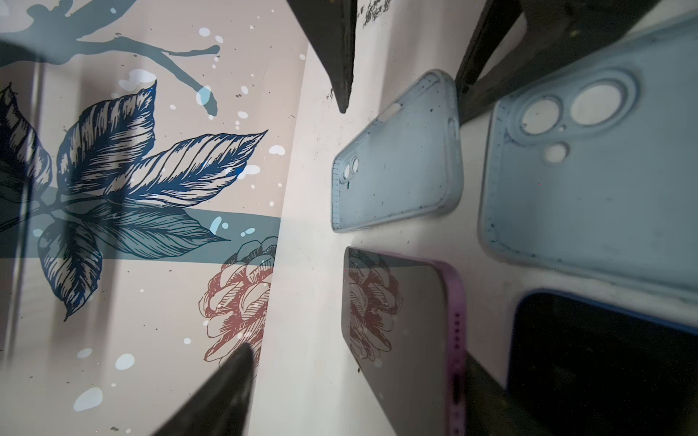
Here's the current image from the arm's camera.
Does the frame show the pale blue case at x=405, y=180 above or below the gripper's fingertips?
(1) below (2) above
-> 2
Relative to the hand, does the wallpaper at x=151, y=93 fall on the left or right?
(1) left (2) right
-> 1
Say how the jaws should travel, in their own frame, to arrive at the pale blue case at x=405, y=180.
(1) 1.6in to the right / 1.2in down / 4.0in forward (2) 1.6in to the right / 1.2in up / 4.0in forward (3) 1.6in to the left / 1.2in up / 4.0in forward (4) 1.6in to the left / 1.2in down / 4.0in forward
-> 2
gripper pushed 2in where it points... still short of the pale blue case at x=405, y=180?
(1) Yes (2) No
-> 1
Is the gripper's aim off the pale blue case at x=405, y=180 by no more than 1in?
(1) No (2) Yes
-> 1
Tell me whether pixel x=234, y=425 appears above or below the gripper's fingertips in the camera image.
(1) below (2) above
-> 1
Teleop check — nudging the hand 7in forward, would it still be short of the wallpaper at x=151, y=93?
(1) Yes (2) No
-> 1
